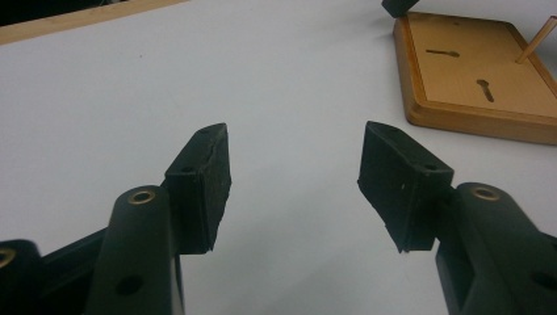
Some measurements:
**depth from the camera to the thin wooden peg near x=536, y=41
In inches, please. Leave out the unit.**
9.5

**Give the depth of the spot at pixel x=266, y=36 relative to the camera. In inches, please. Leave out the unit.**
12.6

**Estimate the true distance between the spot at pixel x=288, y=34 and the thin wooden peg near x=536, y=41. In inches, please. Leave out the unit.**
9.0

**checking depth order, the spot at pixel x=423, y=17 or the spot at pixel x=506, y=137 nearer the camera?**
spot at pixel x=506, y=137

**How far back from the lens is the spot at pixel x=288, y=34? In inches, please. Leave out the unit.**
12.7

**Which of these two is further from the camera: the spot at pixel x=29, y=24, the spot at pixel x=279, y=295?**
spot at pixel x=29, y=24

